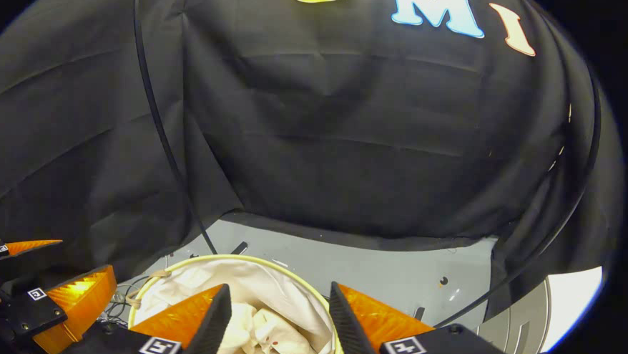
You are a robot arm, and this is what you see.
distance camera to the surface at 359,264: 93 centimeters
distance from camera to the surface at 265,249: 100 centimeters
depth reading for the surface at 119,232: 64 centimeters
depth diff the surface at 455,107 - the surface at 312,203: -34 centimeters
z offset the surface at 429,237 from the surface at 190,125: 21 centimeters
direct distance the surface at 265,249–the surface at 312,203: 34 centimeters
